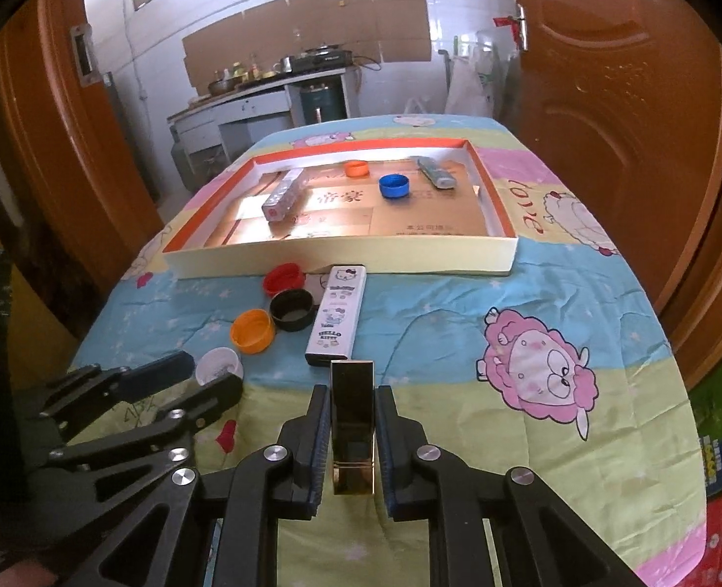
**What depth would a depth sensor at the camera report for the cartoon quilt located at (508,312)?**
That's 18.1 centimetres.

**Depth reading at the narrow gold box located at (351,421)?**
About 10.8 centimetres from the camera.

**What distance is pixel (311,344) from the camera at?**
Close to 17.2 centimetres.

**Estimate the distance from the camera to pixel (443,200).**
Roughly 28.0 centimetres.

